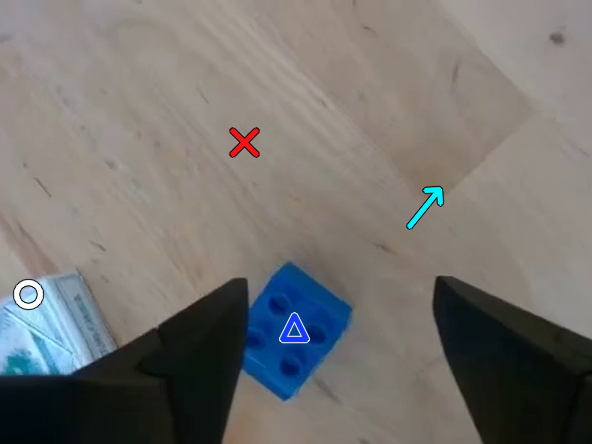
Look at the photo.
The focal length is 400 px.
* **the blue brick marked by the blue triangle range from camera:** 13.1 centimeters
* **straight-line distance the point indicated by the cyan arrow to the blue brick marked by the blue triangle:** 7.0 centimeters
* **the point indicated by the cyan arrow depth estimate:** 13.9 centimeters
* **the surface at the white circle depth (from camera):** 16.3 centimeters
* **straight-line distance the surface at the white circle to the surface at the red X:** 10.9 centimeters
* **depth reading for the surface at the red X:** 15.4 centimeters
